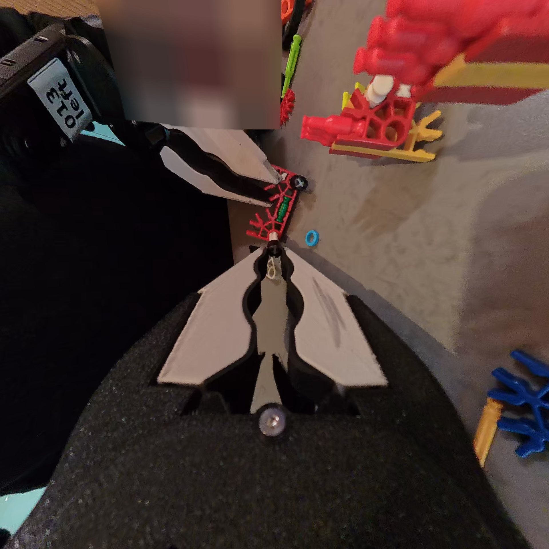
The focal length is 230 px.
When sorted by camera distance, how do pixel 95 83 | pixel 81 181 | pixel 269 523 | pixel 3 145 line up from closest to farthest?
pixel 269 523, pixel 3 145, pixel 95 83, pixel 81 181

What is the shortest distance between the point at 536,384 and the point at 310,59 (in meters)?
0.203

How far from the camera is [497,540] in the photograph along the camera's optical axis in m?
0.039

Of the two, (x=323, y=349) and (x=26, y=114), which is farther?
(x=26, y=114)

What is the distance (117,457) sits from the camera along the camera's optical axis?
0.046m

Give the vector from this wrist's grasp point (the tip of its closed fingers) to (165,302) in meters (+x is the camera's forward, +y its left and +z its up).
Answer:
(0.047, 0.095, -0.039)

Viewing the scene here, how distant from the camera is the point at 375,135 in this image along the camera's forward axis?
0.278ft

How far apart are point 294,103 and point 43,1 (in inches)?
26.31

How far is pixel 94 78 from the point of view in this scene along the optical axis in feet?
0.490

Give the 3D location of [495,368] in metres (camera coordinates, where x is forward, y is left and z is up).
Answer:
(0.072, -0.068, -0.029)

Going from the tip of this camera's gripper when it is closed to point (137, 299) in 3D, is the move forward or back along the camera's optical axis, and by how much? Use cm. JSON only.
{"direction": "forward", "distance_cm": 3.2}

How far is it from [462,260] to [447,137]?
0.046m

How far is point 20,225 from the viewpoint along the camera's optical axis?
0.489 ft

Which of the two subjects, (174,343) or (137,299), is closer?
(174,343)

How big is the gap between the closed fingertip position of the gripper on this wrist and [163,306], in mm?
114

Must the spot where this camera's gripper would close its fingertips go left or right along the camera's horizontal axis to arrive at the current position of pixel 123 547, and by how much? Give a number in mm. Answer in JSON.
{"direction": "left", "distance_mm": 24}

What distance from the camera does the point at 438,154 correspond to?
8.8cm

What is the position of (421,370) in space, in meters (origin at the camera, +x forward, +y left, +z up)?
(0.067, -0.043, -0.028)

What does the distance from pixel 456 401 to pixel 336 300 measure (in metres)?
0.052

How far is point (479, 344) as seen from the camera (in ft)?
0.246

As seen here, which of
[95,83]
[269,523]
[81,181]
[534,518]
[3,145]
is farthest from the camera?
[81,181]

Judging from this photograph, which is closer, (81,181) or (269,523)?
(269,523)

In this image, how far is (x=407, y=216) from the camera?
0.097 meters

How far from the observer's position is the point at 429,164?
91 mm

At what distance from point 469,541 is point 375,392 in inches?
1.08

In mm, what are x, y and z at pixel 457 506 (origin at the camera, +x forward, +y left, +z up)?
(40, -32, -41)
